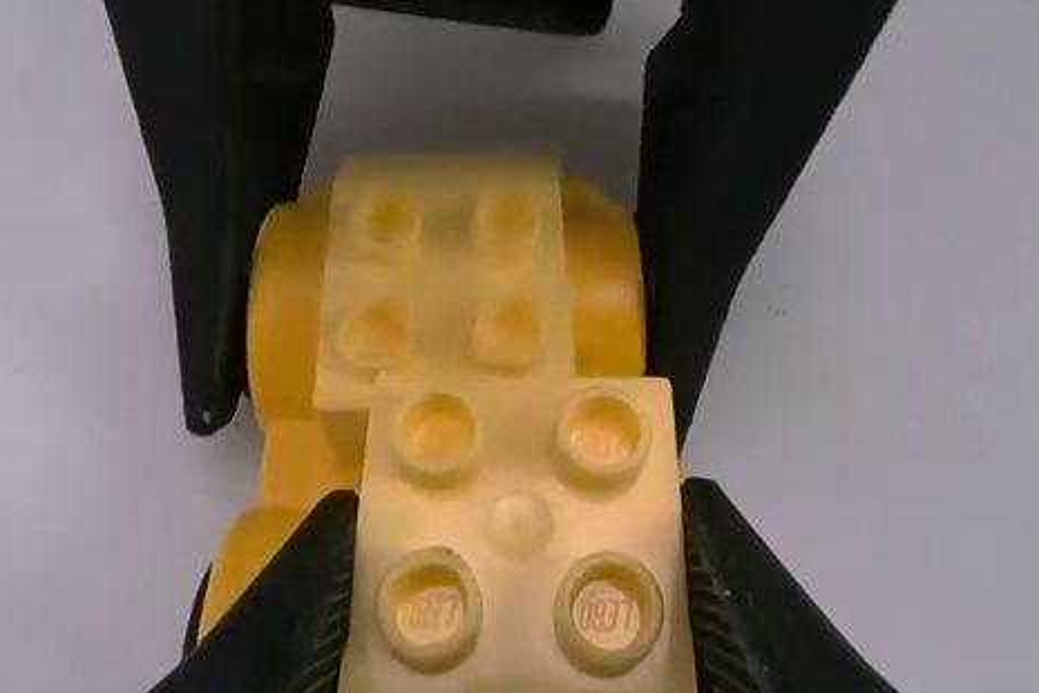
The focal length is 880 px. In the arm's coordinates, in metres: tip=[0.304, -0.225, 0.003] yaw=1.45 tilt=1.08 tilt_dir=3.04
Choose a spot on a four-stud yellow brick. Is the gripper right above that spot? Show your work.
Four-stud yellow brick: at (519, 573)
Going straight down, the gripper lands at: (519, 537)
Gap right in the picture ≈ 0.001 m
Gap up in the picture ≈ -0.007 m
Picture right, in the arm's axes = (cos(yaw), sin(yaw)) = (cos(1.45), sin(1.45)) = (0.121, 0.993)
Picture up, in the arm's axes = (-sin(yaw), cos(yaw)) = (-0.993, 0.121)
Move = gap right × picture right + gap up × picture up = 0.001 × (0.121, 0.993) + (-0.007) × (-0.993, 0.121) = (0.007, 0.000) m
New position = tip + move = (0.304, -0.225) + (0.007, 0.000) = (0.311, -0.225) m
Distance to move = √(0.007² + 0.000²) = 0.007 m
Lined up (within 0.02 m)? 0.007 < 0.02, so yes
